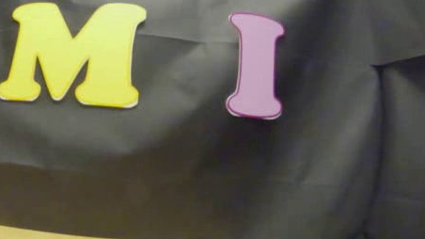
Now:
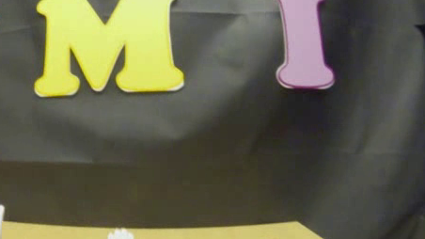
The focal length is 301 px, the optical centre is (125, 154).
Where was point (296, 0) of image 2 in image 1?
[256, 34]
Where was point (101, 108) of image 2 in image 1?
[57, 117]
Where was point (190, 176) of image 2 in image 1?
[133, 189]
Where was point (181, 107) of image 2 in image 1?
[132, 124]
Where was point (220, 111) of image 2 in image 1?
[168, 131]
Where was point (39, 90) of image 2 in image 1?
[2, 93]
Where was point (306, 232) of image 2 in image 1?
out of view
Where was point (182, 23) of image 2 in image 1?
[145, 45]
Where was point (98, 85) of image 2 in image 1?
[57, 94]
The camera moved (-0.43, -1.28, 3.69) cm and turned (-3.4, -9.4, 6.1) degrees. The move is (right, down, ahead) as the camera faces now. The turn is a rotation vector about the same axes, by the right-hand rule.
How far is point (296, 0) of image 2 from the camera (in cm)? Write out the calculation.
Same point in image 1: (256, 34)
Lens distortion: too large to triangulate
Depth by eye ≈ 56.0 cm
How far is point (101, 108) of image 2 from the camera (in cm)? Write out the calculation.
Same point in image 1: (57, 117)
Lens distortion: too large to triangulate
Depth by eye ≈ 69.6 cm
